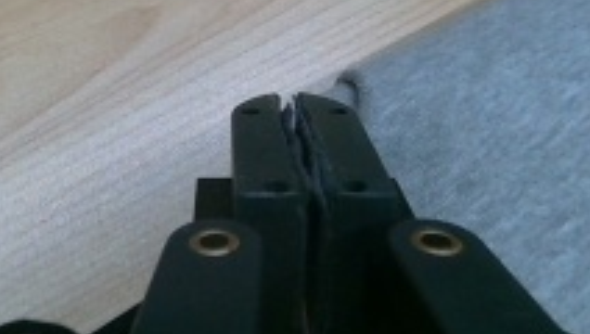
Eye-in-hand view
If I drew a straight line from the point at (107,65) to the point at (73,6), how long would it be, in cm?

approx. 2.2 centimetres

Depth reading at the point at (143,73), in cm?

approx. 15.9 centimetres

Report the depth value at the point at (107,65). Answer in cm.

approx. 15.8 centimetres

What's the camera's distance to the point at (290,160), in cm?

approx. 9.3 centimetres

Give the depth of the point at (168,51) relative to the camera. Answer in cm.

approx. 16.4 centimetres

Let me check the distance from the point at (107,271) to the point at (290,160). Answer in cm.

approx. 6.6 centimetres

Which is closer to the camera if you compare the point at (107,271) and the point at (73,6)?

the point at (107,271)

From the camera, how far is the point at (488,65), in cm?

approx. 17.9 centimetres

